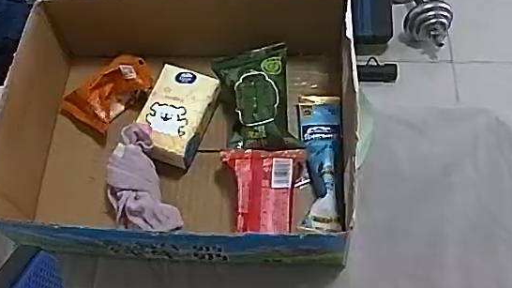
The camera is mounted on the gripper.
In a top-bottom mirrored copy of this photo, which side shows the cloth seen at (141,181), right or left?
left
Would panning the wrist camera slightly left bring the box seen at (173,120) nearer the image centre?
yes
